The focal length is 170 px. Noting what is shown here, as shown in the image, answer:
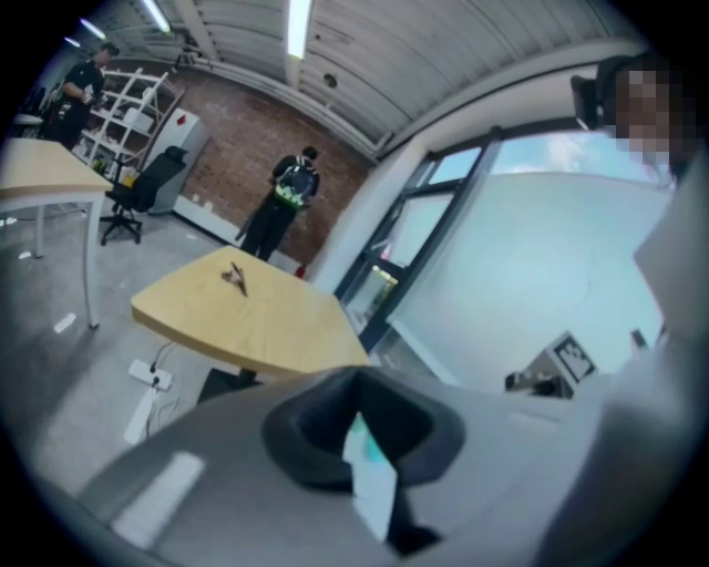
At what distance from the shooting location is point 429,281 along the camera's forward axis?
102.4cm

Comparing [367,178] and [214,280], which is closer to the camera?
[214,280]

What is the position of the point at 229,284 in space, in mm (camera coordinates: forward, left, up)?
(438, 387, -2)

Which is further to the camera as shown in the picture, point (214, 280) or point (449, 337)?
point (449, 337)

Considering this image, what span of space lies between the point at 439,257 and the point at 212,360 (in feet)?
5.282

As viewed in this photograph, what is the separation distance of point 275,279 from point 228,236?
250.6 centimetres

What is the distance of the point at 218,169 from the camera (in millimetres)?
1881

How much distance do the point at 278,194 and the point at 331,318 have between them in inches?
54.86

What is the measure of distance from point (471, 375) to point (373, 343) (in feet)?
2.140

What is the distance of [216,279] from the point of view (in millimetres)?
411

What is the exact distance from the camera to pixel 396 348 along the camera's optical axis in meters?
1.035

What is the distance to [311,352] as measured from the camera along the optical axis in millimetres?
406

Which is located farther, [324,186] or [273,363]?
[324,186]

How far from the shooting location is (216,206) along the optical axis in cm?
207.3

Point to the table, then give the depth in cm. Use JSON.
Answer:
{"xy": [260, 321], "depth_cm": 39.1}

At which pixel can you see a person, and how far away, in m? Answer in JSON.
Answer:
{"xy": [287, 198], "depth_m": 1.430}

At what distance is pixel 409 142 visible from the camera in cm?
168.7

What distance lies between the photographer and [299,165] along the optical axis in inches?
55.42

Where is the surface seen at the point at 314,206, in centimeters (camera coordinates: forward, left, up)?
(258.1, 70.8, 128.0)
